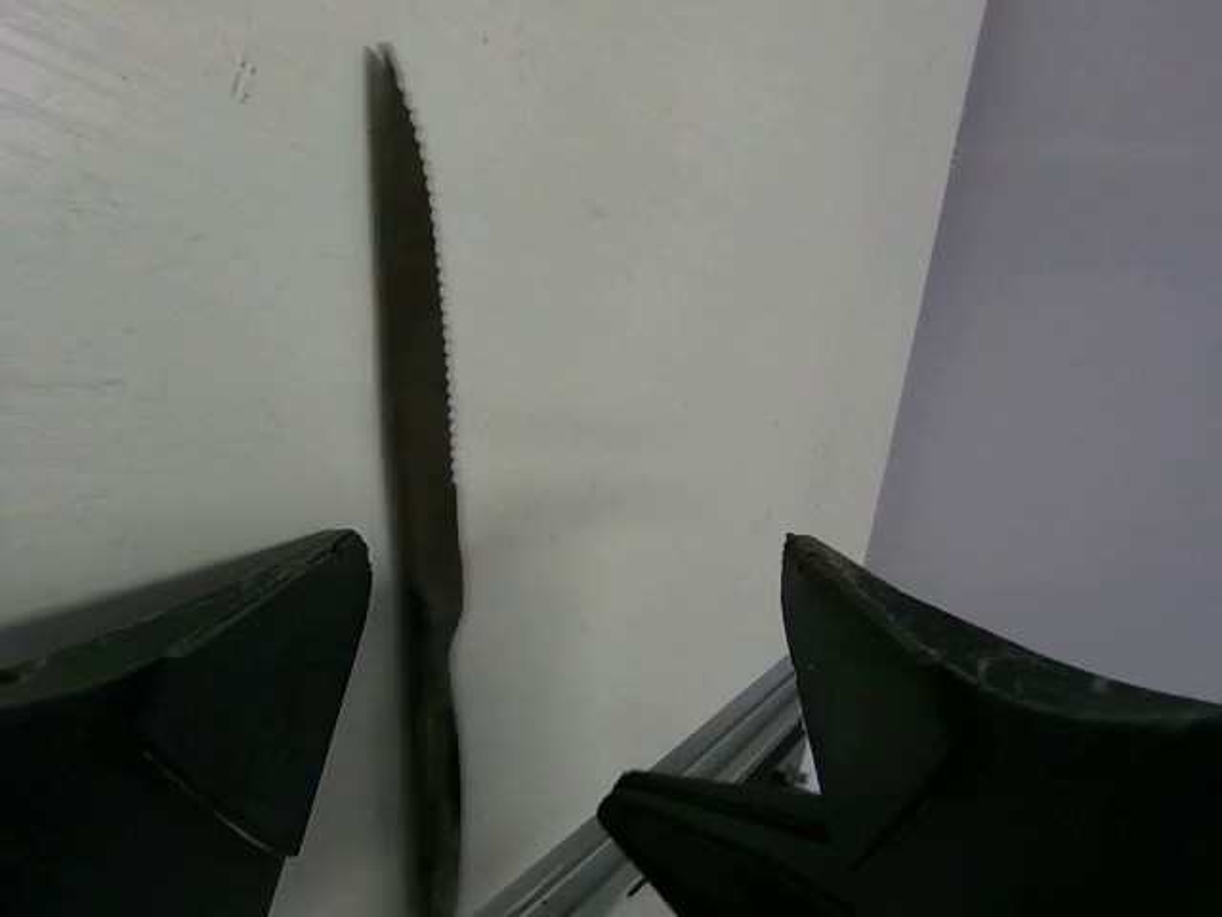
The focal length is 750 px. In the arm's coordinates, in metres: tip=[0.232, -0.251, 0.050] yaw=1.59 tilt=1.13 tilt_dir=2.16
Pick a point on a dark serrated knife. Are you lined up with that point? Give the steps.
Dark serrated knife: pixel (422, 488)
Spot straight below the gripper: (423, 509)
Offset right in the image ~ 0.000 m
Offset up in the image ~ 0.005 m
Image right, in the arm's axes = (cos(yaw), sin(yaw)) = (cos(1.59), sin(1.59)) = (-0.019, 1.000)
Image up, in the arm's axes = (-sin(yaw), cos(yaw)) = (-1.000, -0.019)
Move = offset right * image right + offset up * image up = 0.000 * (-0.019, 1.000) + 0.005 * (-1.000, -0.019) = (-0.005, 0.000) m
New position = tip + move = (0.232, -0.251) + (-0.005, 0.000) = (0.227, -0.251) m
Length of the move = sqrt((-0.005)**2 + 0.000**2) = 0.005 m
Lined up (within 0.02 m)? 0.005 < 0.02, so yes
